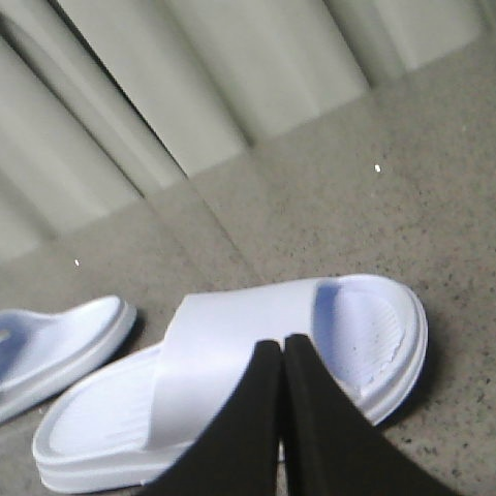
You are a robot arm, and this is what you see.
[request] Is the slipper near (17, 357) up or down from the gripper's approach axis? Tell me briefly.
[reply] It's down in the gripper's frame.
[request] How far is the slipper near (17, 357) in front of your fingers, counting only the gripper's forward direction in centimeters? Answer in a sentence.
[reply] Only counting the approach direction, the slipper near (17, 357) is forward of the fingertip plane by 25.4 cm.
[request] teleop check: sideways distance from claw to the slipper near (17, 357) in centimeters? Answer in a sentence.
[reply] The left/right gap between the gripper fingers and the slipper near (17, 357) measures 21.1 cm left.
